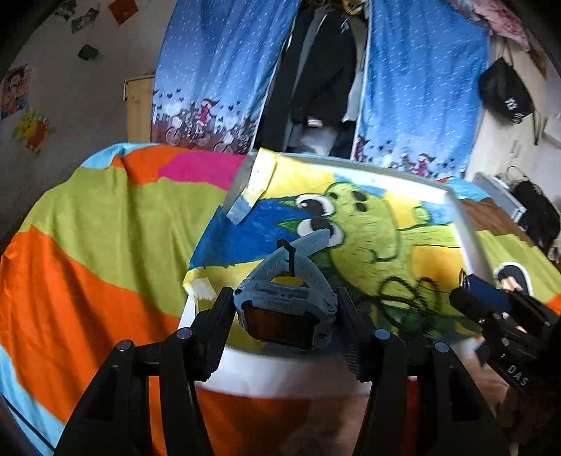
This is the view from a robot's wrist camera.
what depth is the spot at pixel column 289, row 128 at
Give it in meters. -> Approx. 0.899 meters
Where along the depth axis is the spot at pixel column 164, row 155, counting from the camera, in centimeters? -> Approx. 39.3 centimeters
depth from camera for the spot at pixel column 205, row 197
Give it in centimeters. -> Approx. 29.2 centimeters
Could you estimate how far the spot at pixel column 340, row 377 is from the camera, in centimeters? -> Approx. 16.0 centimeters
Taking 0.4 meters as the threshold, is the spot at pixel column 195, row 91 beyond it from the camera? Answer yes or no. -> Yes
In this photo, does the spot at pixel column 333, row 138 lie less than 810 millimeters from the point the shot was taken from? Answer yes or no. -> No
